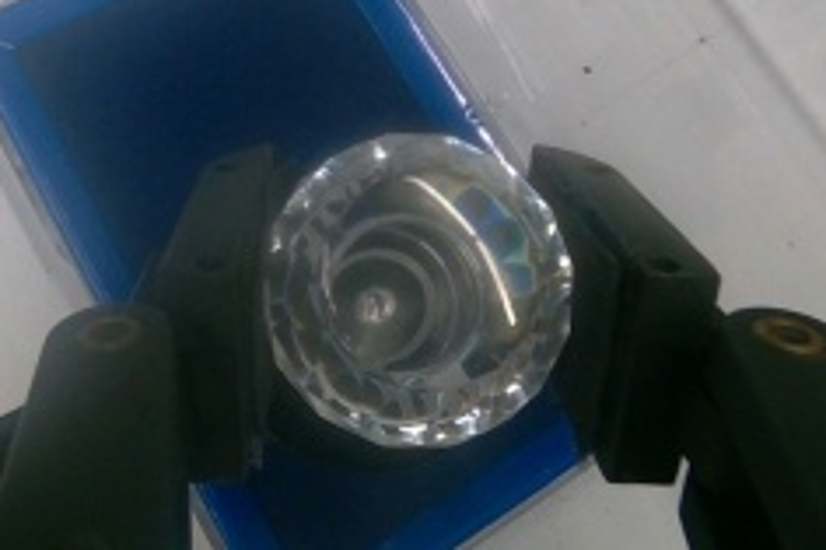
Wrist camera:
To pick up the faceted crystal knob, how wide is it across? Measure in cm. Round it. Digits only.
3
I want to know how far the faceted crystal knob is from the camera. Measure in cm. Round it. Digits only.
9
